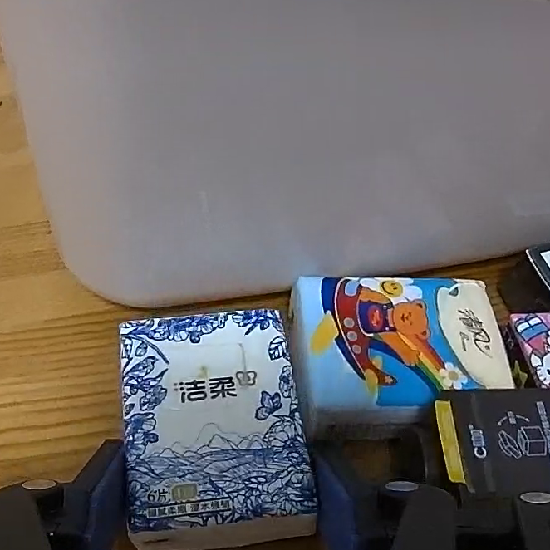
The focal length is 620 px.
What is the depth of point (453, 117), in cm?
14.5
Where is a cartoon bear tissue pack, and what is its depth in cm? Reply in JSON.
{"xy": [398, 346], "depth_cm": 17.4}
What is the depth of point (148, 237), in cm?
16.5
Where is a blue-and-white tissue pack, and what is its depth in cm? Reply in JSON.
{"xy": [215, 423], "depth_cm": 14.7}
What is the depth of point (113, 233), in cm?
16.4
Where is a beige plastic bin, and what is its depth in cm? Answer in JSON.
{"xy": [356, 114], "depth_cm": 13.9}
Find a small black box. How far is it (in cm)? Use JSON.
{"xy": [507, 447], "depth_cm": 14.4}
